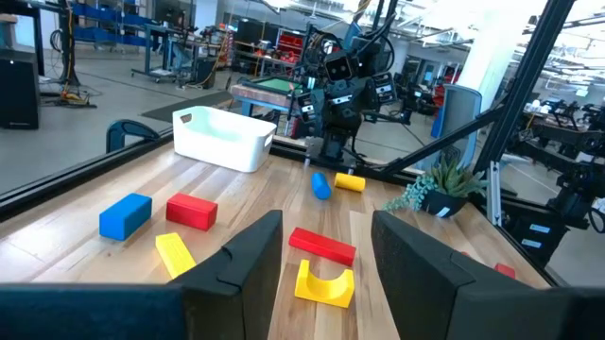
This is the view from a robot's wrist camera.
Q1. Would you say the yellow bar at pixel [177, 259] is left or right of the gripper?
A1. Left, I think.

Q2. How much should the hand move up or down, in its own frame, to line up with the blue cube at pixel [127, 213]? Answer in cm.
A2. The TCP, moving up or down in the gripper's frame to center on the blue cube at pixel [127, 213], needs to go 11.3 cm down.

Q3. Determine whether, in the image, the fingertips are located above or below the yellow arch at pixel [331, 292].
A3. In the image, the fingertips are above the yellow arch at pixel [331, 292].

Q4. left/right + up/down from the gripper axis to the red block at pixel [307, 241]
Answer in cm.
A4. Aligning the claw with the red block at pixel [307, 241] in gripper coordinates takes 0.7 cm left and 17.5 cm down.

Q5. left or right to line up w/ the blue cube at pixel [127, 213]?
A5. Left, as far as I can tell.

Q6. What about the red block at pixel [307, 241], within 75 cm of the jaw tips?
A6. Yes.

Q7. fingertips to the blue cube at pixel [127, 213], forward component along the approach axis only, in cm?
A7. 22.5 cm along the approach axis.

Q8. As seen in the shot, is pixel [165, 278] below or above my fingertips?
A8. Pixel [165, 278] appears below the fingertips in the shot.

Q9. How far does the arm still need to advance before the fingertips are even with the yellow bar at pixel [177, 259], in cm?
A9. About 18.3 cm, forward only.

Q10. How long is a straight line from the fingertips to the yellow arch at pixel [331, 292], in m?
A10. About 0.261 m from the yellow arch at pixel [331, 292].

